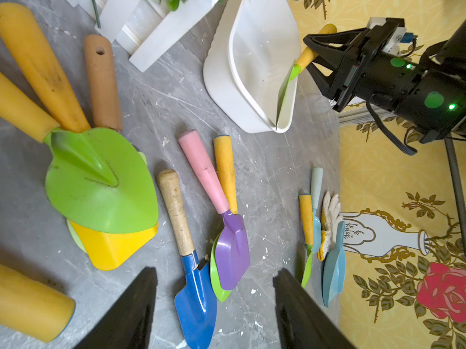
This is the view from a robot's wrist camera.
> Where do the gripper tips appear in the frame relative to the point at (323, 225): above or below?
below
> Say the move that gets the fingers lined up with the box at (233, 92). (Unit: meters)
0.030m to the right / 0.049m up
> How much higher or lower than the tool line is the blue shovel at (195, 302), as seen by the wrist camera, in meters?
0.149m down
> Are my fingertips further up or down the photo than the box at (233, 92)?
down
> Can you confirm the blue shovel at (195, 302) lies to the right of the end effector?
no
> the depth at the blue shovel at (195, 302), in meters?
0.233m
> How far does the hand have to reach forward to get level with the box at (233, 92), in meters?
0.210m
